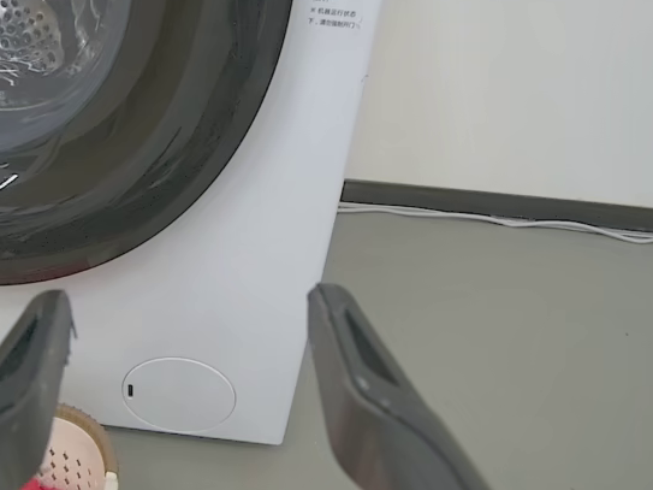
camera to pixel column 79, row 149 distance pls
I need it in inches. Roughly 16.0 in
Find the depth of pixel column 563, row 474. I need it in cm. Roughly 69.5 cm
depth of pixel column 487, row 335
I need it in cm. Roughly 86.8 cm
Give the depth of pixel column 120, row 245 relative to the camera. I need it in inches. Roughly 17.5 in
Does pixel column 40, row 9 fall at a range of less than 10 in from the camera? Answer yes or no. No
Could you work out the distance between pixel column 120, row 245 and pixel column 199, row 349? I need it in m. Roughly 0.150 m
